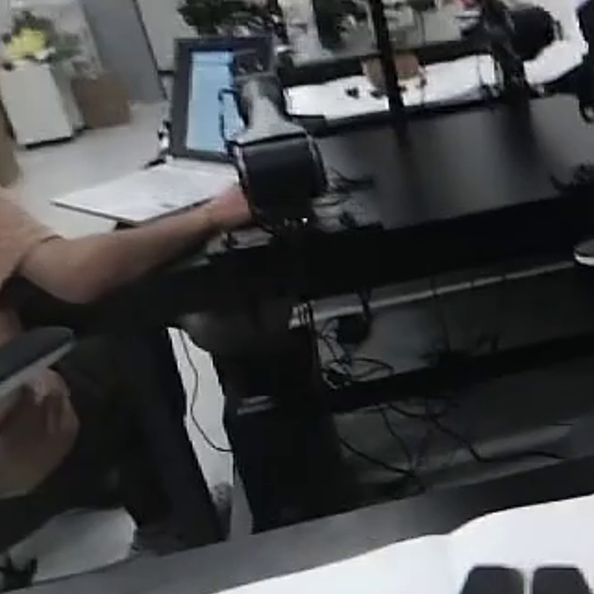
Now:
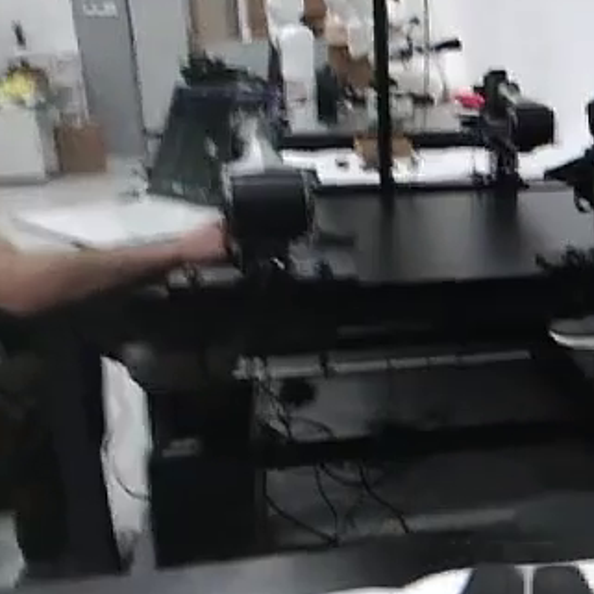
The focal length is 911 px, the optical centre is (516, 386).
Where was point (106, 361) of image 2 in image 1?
[171, 330]
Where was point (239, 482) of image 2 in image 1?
[307, 429]
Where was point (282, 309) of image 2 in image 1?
[318, 269]
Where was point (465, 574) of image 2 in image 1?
[500, 515]
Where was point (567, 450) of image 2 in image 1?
out of view
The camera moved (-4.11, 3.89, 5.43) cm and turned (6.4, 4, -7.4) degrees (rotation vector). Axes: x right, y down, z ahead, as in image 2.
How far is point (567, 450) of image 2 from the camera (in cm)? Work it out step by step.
In image 1: out of view, so can't triangulate
Estimated depth ≈ 228.3 cm
